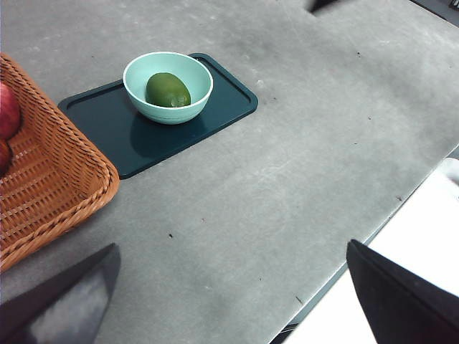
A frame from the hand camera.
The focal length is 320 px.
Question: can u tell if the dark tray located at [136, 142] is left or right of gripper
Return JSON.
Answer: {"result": "left"}

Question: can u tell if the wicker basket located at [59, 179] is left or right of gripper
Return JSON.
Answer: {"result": "left"}

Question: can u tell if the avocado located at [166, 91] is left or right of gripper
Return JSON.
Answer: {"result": "left"}

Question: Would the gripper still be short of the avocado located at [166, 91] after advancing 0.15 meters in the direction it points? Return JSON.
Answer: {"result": true}

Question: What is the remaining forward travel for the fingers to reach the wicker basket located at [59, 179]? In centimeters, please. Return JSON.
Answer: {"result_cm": 25.6}

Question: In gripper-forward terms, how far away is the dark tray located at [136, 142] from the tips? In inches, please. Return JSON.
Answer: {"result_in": 13.0}

